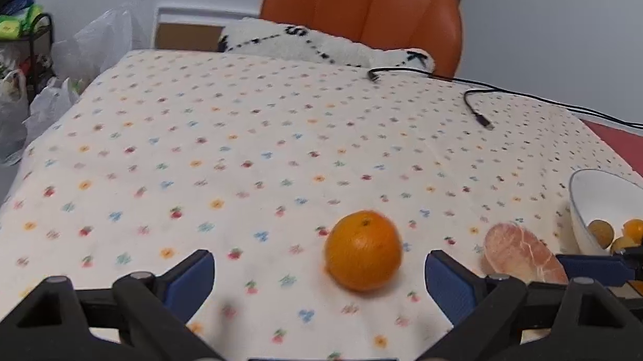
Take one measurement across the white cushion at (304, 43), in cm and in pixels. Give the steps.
Real span ≈ 47.8 cm
Edge pixels: (221, 33), (434, 61)
Span in pixels = √((434 − 221)² + (61 − 33)²) = 215 px
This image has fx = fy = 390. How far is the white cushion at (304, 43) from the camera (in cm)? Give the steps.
Depth = focal length × real span ÷ span in pixels = 390 × 47.8 ÷ 215 = 86.7 cm
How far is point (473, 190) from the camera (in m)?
0.308
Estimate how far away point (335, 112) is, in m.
0.382
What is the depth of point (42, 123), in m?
1.093
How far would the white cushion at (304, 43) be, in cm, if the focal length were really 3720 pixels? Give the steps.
Depth = focal length × real span ÷ span in pixels = 3720 × 47.8 ÷ 215 = 827.1 cm
